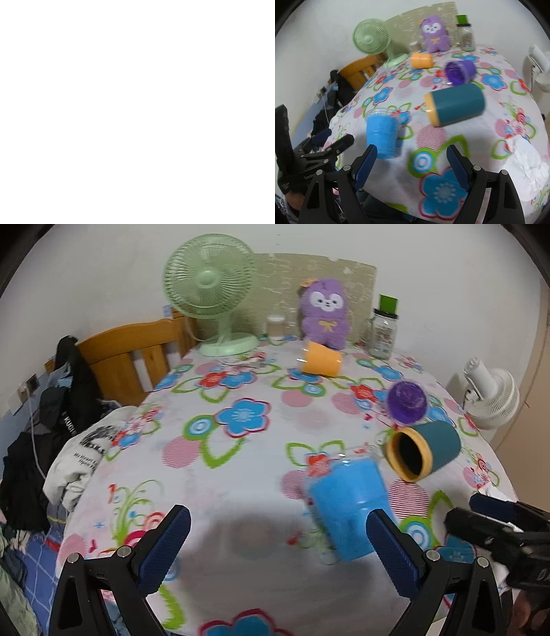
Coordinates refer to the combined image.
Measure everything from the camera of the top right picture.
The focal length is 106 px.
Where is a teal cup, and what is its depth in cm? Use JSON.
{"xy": [455, 104], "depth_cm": 16.1}
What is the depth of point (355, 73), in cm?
83.8
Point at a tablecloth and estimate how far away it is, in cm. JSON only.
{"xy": [472, 137], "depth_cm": 16.2}
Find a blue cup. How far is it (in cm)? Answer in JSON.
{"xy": [382, 135], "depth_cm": 17.4}
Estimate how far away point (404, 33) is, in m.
0.507
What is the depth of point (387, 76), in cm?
46.5
